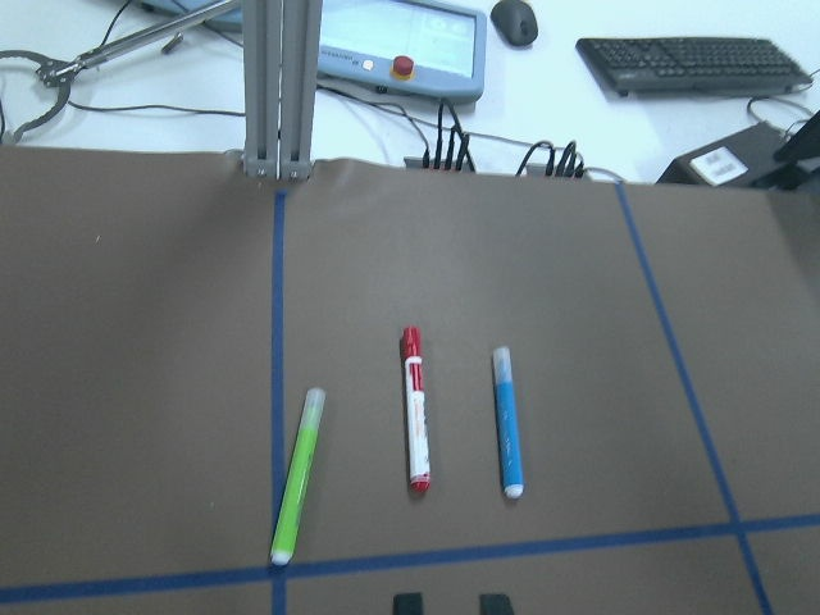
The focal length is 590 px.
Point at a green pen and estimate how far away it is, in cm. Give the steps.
Location: (286, 532)
Endpoints: (279, 564), (319, 389)
Size in the image = √((319 - 279)² + (564 - 389)²) = 180 px
Physical size ≈ 14.4 cm
Depth = focal length × physical size / size in the image = 590 × 14.4 / 180 = 47.2 cm
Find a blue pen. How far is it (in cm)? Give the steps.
Location: (505, 391)
Endpoints: (499, 347), (514, 498)
Size in the image = √((514 - 499)² + (498 - 347)²) = 152 px
Physical size ≈ 14.5 cm
Depth = focal length × physical size / size in the image = 590 × 14.5 / 152 = 56.3 cm
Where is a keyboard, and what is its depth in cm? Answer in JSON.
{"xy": [747, 67], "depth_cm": 108.5}
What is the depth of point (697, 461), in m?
0.573
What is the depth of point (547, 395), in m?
0.577
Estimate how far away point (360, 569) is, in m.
0.451
